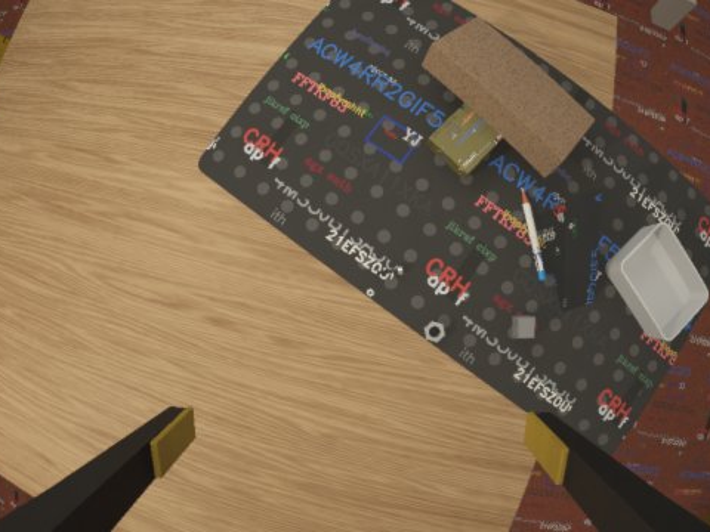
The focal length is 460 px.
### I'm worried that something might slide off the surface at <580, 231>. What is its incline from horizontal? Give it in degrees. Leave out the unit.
38

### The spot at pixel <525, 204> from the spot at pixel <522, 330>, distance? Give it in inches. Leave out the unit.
5.3

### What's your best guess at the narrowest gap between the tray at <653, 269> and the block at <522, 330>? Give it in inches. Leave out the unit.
4.2

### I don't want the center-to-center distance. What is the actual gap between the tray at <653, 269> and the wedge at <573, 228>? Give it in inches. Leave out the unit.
1.0

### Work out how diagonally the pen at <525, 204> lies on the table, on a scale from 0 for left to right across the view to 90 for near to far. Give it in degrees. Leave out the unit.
78

